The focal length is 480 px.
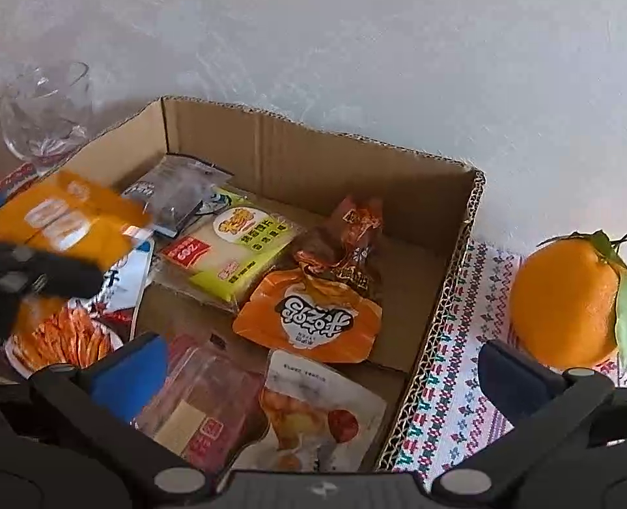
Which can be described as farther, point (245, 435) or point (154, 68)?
point (154, 68)

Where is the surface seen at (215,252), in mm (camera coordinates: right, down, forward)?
(-58, -1, 286)

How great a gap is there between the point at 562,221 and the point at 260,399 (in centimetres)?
24.5

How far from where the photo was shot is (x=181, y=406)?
21.2 cm

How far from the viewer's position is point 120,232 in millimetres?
191

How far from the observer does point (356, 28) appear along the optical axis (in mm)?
294

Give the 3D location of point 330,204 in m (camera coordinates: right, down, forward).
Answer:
(0.012, -0.036, 0.352)

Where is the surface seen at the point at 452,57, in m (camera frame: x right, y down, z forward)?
(0.089, -0.125, 0.282)

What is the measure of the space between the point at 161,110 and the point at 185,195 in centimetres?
9.3

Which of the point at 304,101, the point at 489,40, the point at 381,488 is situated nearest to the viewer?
the point at 381,488

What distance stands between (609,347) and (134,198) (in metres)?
0.312

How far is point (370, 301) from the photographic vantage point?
0.905 ft

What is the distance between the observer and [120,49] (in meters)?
0.373

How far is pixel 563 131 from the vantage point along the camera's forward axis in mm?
280

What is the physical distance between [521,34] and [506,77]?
3.1 cm

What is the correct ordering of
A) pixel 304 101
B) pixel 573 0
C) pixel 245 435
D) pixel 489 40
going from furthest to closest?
pixel 304 101
pixel 489 40
pixel 573 0
pixel 245 435

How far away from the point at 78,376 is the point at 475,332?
260 millimetres

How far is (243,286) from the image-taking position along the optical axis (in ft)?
0.889

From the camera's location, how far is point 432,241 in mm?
335

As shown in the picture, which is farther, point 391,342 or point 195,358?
point 391,342

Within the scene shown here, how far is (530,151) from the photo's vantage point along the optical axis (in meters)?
0.298

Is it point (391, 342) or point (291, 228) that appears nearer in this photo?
point (391, 342)

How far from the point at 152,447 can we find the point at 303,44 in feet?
0.998
